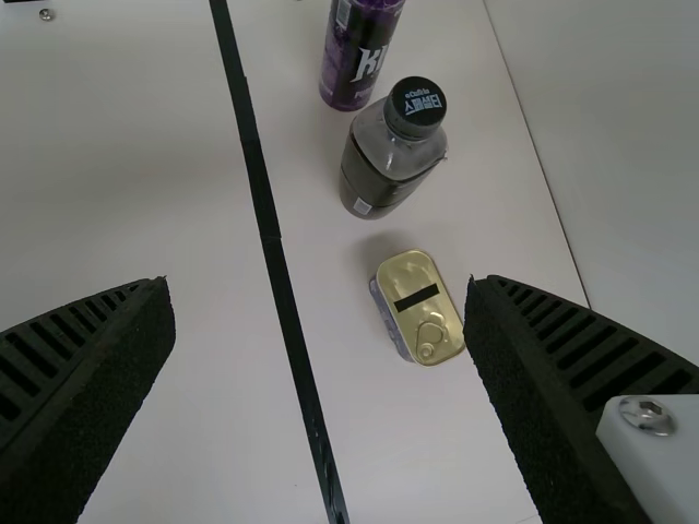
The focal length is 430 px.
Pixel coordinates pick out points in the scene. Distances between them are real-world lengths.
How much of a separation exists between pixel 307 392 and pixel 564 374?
34.1 centimetres

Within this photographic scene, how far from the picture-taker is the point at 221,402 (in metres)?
0.38

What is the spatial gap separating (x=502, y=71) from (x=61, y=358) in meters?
0.54

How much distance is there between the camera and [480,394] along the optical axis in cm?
41.6

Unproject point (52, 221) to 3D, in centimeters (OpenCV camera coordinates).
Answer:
(-27.0, -3.7, 38.6)

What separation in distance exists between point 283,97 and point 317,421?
0.33 m

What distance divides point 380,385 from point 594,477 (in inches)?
14.07

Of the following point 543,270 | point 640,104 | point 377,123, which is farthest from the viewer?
point 543,270

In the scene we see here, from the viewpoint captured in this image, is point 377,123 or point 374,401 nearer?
point 377,123

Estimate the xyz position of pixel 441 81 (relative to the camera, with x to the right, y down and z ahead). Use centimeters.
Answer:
(10.4, -20.5, 48.7)

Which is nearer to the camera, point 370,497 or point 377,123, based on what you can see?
point 377,123

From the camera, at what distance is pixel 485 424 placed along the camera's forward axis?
410 mm

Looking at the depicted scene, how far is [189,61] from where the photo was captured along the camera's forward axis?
1.448 feet

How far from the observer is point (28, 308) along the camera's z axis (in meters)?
0.37

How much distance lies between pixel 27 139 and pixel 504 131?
486mm

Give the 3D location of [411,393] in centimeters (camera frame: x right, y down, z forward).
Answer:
(5.7, 12.5, 40.4)

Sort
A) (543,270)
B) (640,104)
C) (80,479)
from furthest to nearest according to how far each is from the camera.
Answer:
(543,270) → (640,104) → (80,479)

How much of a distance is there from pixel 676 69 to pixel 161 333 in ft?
1.33

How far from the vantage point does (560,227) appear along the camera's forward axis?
470 millimetres

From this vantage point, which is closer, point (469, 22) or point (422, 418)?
point (422, 418)

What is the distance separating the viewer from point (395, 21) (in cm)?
34.4

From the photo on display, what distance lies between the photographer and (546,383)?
71 millimetres

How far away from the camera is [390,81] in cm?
47.5
